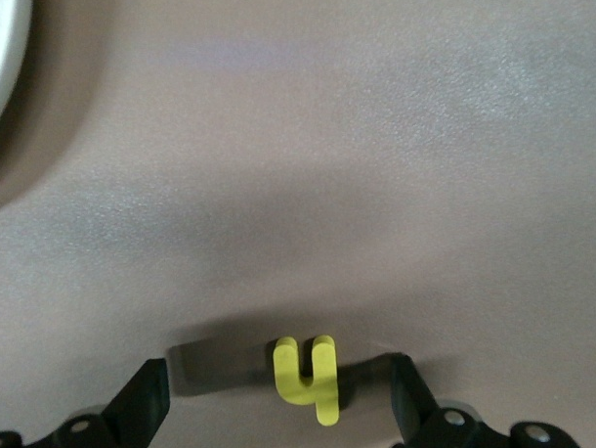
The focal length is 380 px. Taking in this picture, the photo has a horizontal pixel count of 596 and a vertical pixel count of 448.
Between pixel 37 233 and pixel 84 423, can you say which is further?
pixel 37 233

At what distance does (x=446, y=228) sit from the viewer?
0.441 ft

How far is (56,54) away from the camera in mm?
134

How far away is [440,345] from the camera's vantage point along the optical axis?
0.462ft

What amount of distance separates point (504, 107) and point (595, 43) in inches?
1.35

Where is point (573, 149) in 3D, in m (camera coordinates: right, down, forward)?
(0.095, -0.026, 0.128)

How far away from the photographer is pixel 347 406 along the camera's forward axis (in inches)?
5.78

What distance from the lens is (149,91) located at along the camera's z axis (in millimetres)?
134

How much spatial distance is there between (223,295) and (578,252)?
0.13 m

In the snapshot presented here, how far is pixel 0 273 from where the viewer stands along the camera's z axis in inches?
5.80

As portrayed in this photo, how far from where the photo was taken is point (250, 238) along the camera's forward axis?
13.9cm

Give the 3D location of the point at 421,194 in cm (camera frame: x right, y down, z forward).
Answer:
(4.4, -1.1, 13.3)

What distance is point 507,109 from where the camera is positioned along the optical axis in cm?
12.7

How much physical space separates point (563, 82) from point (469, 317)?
0.09 meters

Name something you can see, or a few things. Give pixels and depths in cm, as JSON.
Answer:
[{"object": "small yellow letter", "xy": [325, 384], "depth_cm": 13.9}]

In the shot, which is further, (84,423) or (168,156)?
(168,156)

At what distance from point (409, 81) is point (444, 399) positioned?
4.68 inches
